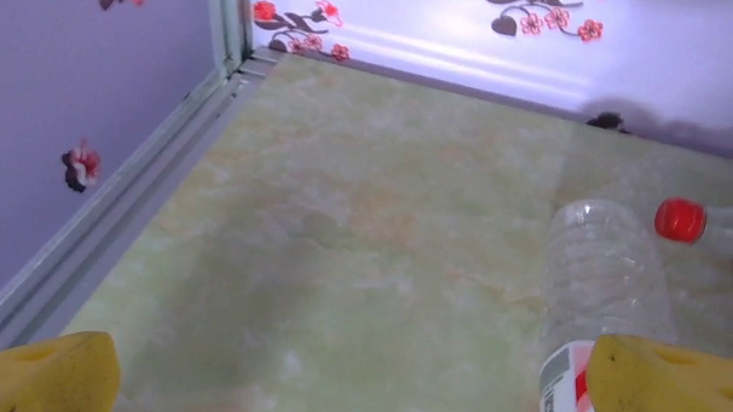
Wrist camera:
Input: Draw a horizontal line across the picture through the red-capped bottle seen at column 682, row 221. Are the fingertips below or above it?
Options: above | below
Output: below
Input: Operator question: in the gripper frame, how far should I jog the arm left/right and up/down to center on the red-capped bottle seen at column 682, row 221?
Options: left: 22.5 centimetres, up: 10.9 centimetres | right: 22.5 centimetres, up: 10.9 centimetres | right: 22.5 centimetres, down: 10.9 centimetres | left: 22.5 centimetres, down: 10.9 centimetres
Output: right: 22.5 centimetres, down: 10.9 centimetres
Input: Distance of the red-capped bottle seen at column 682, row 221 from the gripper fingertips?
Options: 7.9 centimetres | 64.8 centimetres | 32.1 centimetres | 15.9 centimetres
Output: 32.1 centimetres
